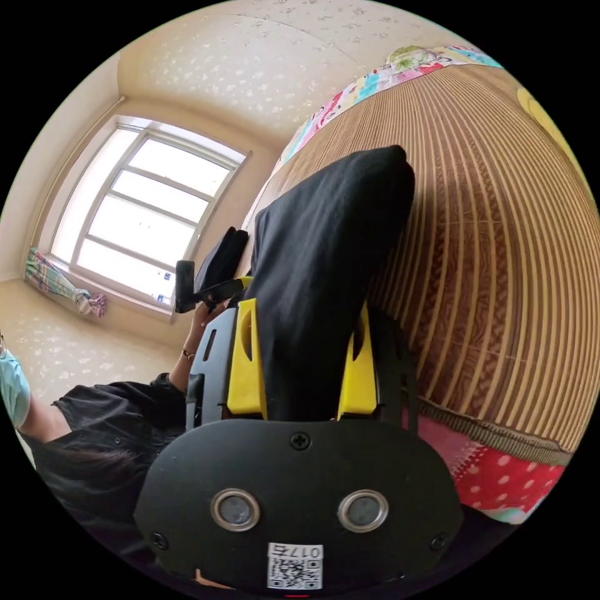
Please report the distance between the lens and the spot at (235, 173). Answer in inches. 52.1 inches
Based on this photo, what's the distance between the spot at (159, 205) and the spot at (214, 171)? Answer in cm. 67.1 centimeters
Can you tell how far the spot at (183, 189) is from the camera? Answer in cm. 126.6 centimeters
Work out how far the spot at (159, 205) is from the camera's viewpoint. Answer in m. 1.191 meters
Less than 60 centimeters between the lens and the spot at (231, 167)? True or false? false
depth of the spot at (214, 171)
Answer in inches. 54.3 inches
